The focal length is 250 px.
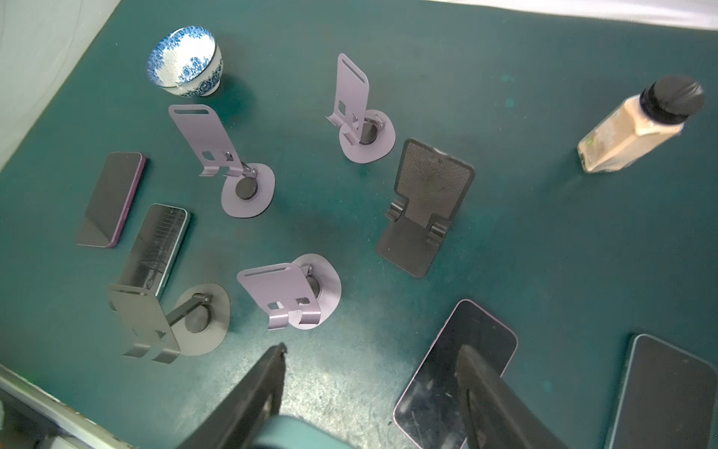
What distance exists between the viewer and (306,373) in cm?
29.5

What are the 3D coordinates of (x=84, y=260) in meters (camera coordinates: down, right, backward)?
(0.062, -0.435, -0.379)

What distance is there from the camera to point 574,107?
0.351 meters

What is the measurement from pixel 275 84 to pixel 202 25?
0.780 ft

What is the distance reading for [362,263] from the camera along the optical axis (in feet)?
1.066

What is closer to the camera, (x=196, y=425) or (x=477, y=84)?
(x=196, y=425)

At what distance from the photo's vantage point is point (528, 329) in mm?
280

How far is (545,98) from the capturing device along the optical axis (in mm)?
361

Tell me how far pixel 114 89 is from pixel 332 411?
656 millimetres

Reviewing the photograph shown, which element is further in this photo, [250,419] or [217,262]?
[217,262]

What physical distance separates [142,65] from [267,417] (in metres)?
0.678

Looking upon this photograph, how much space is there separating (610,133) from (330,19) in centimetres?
46.5

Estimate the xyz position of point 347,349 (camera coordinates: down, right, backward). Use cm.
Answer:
(14.7, -2.8, -29.8)

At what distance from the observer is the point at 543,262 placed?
0.298 m

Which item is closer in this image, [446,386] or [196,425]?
[446,386]

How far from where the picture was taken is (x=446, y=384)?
0.269 metres

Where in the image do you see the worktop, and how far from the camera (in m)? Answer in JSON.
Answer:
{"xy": [544, 253], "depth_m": 0.301}

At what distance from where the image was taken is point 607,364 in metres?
0.262
